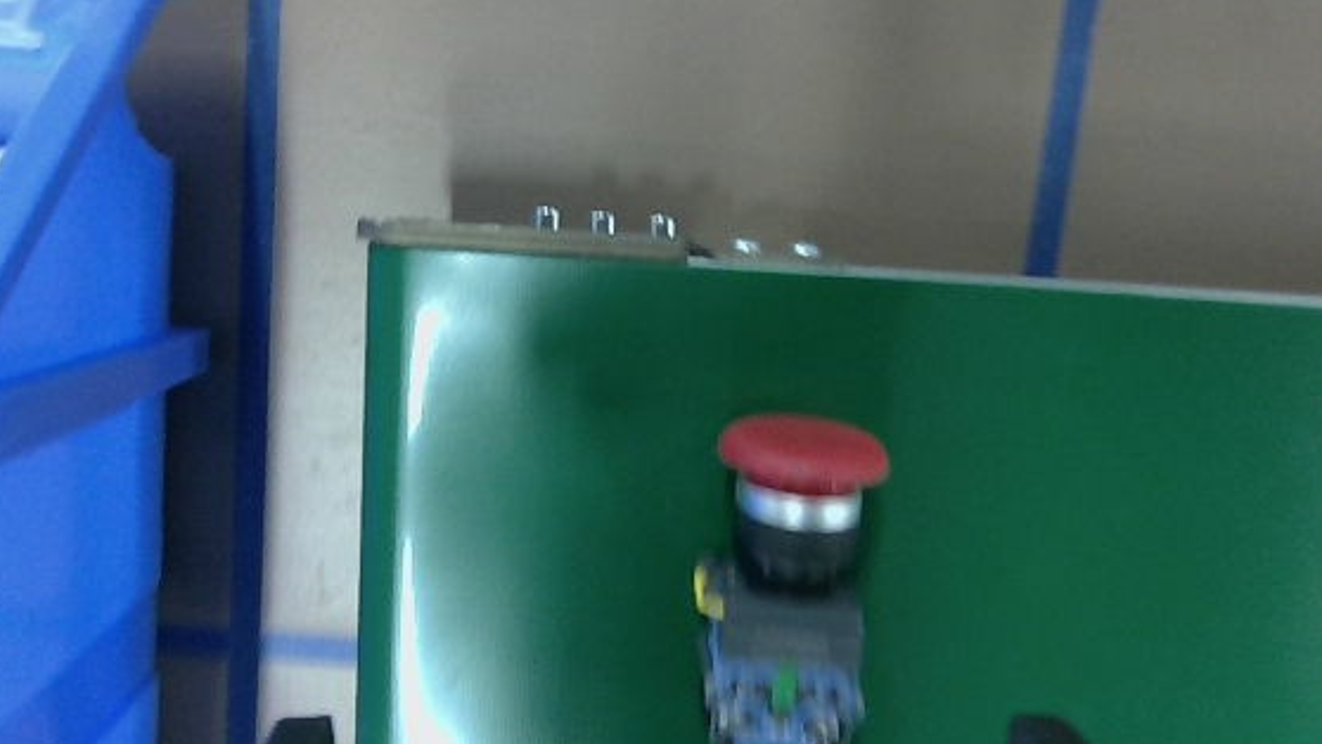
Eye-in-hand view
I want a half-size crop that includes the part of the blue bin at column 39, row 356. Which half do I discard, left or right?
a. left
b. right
b
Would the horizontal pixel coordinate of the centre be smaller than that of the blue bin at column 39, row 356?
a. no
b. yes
a
